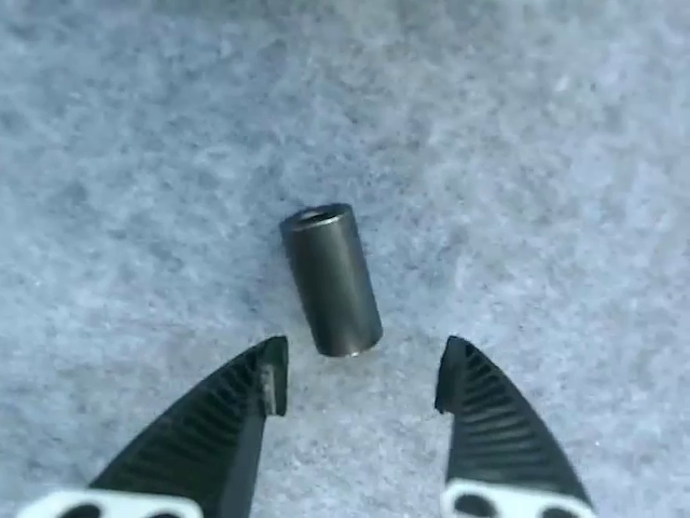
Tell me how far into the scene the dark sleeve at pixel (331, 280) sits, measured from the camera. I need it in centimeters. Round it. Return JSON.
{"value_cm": 12}

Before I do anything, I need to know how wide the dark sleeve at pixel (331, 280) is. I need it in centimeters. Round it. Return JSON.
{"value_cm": 2}

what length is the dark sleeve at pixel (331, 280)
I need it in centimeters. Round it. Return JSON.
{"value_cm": 4}

